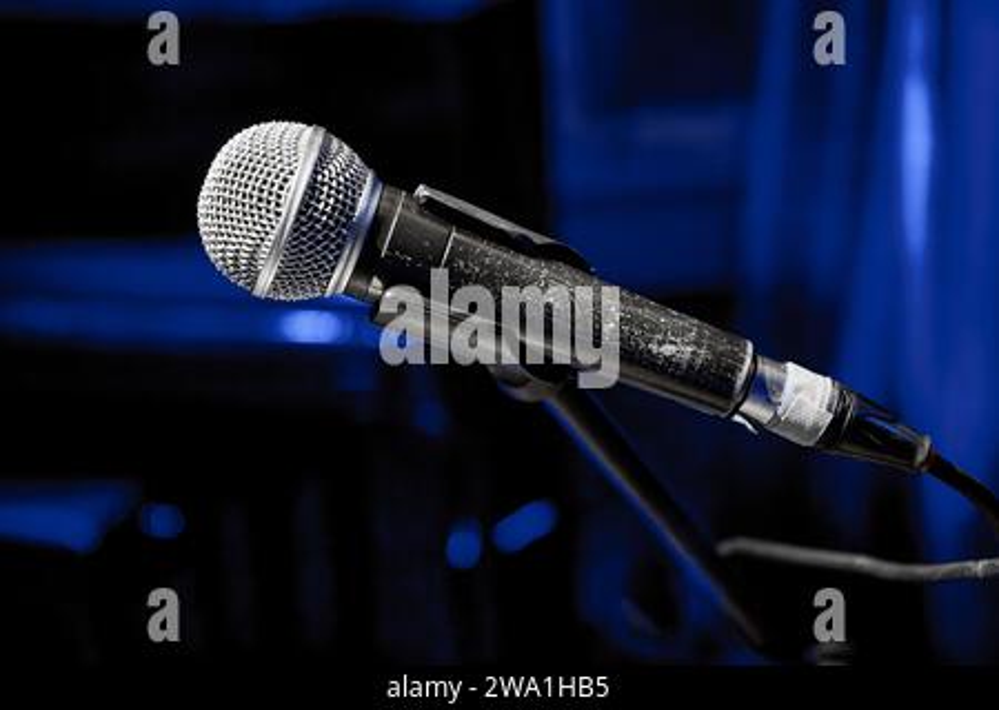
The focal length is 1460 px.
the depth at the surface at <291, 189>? 41 cm
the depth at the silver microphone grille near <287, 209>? 41 cm
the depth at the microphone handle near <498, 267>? 42 cm
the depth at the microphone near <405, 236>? 42 cm
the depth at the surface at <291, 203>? 41 cm
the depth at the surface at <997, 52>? 61 cm
